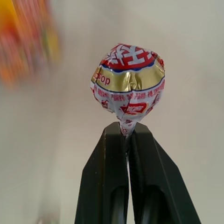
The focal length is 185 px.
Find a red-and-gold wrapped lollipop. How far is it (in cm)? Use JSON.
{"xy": [128, 81], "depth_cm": 7.1}
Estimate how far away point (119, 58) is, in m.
0.076
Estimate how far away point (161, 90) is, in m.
0.078
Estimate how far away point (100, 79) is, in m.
0.076
